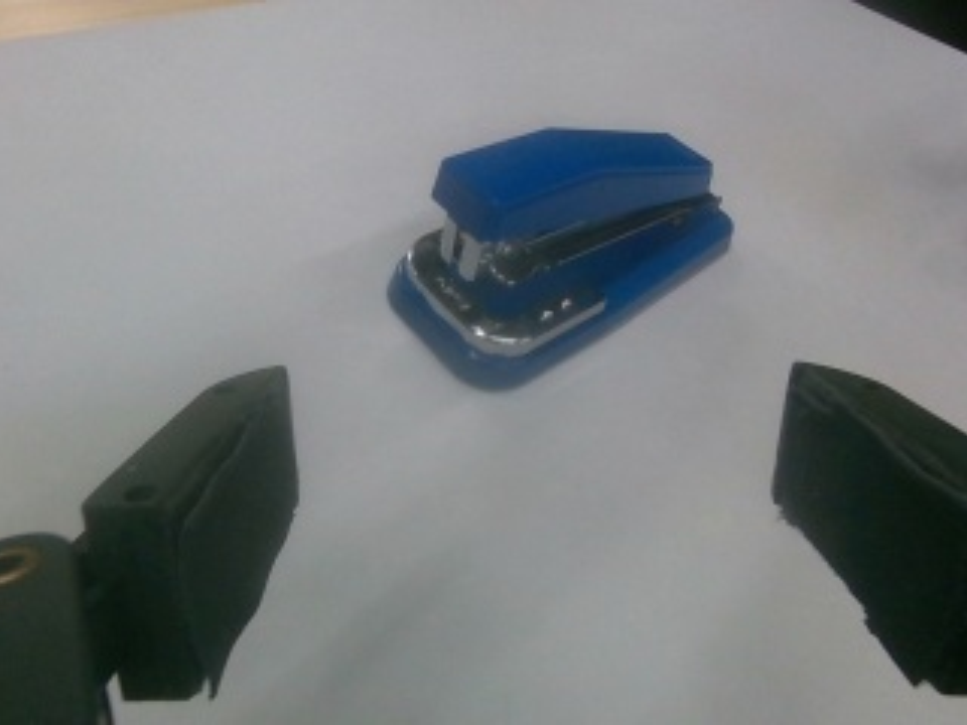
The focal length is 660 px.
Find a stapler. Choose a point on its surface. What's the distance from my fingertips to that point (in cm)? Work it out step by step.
Where the fingertips would meet: pixel (527, 406), depth ≈ 11.4 cm
Stapler: pixel (584, 222), depth ≈ 20.1 cm
Ahead = object depth - fingertip depth = 20.1 - 11.4 = 8.7 cm
Right of the fingertips ≈ 2.5 cm
Down from the fingertips ≈ -5.1 cm
Straight-line distance = √(ahead² + right² + down²) = √(8.7² + 2.5² + (-5.1)²) = 10.4 cm
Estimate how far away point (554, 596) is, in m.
0.159
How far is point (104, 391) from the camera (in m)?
0.177
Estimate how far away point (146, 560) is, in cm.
6.4
